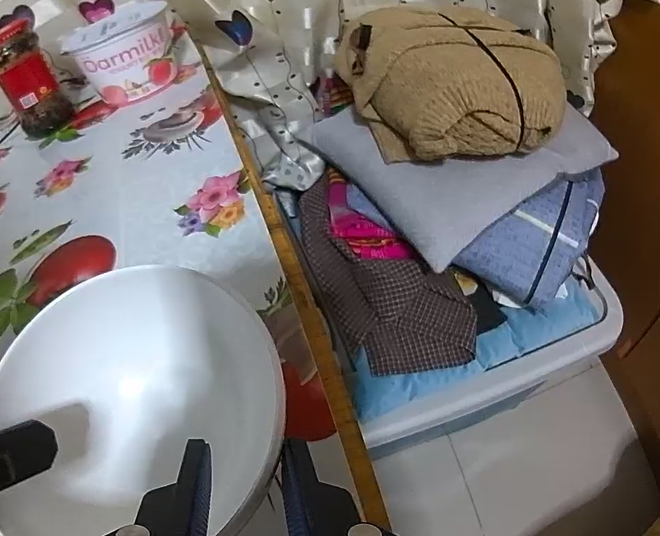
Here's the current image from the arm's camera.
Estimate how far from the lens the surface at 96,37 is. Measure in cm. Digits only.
33.5
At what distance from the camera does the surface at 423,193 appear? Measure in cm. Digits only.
47.5
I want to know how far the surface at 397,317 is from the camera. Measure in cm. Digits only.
50.7
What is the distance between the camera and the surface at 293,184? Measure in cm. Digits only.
60.2
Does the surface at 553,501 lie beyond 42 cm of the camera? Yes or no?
Yes.
